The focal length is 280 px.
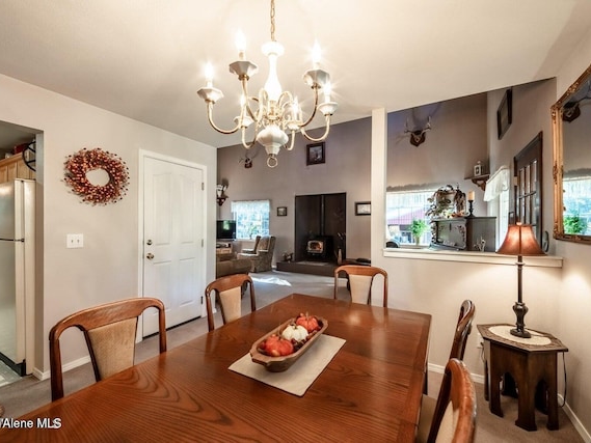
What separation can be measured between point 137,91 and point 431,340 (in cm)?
328

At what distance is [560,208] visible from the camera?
76.1 inches

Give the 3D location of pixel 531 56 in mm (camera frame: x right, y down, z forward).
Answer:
(1537, -1080, 1861)

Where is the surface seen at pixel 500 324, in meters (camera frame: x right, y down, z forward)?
(1.53, 0.77, 2.13)

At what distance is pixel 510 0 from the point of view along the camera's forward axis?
4.59ft

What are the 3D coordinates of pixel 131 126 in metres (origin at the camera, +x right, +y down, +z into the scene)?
(-1.71, -0.99, 2.83)

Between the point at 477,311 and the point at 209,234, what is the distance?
3115 millimetres

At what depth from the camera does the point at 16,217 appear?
2.22 metres

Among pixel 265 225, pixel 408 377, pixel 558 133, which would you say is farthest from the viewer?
pixel 265 225

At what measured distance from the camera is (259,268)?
24.5 ft

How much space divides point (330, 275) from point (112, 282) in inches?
201

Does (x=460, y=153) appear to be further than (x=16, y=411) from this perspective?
Yes

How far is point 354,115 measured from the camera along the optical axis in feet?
9.37

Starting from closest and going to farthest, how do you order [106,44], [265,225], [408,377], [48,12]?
[408,377] → [48,12] → [106,44] → [265,225]

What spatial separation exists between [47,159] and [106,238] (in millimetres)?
811

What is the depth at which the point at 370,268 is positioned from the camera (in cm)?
226

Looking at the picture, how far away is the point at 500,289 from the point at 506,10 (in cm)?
187

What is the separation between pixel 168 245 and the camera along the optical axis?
323cm

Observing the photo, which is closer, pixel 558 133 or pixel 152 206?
pixel 558 133

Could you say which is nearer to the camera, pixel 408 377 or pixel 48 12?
pixel 408 377

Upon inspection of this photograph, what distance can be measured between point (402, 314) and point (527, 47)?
184cm

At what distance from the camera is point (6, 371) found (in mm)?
2310

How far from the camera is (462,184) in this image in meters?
5.81
